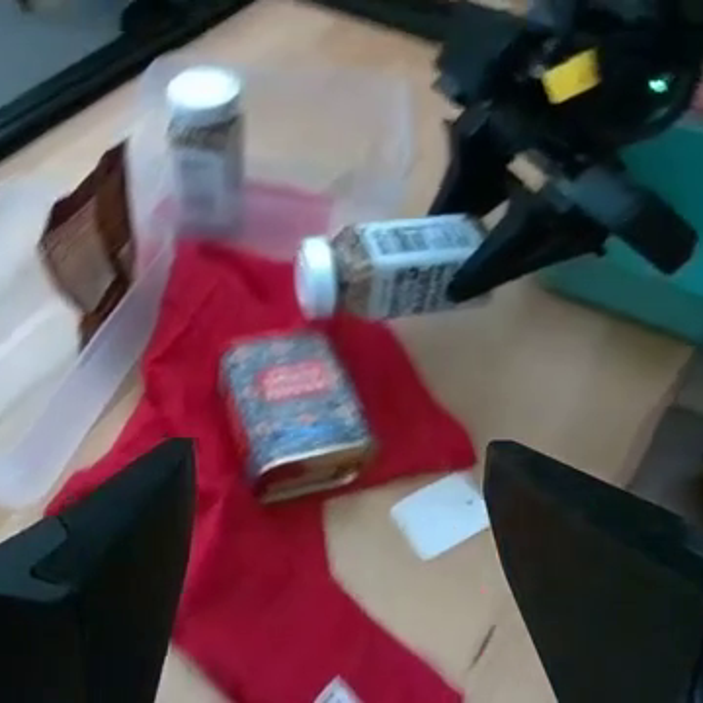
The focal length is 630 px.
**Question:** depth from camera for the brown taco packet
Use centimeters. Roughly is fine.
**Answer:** The camera depth at the brown taco packet is 35 centimeters.

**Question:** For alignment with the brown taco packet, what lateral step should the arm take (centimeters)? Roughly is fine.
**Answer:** The sideways correction needed to align the end effector with the brown taco packet is 11 centimeters to the left.

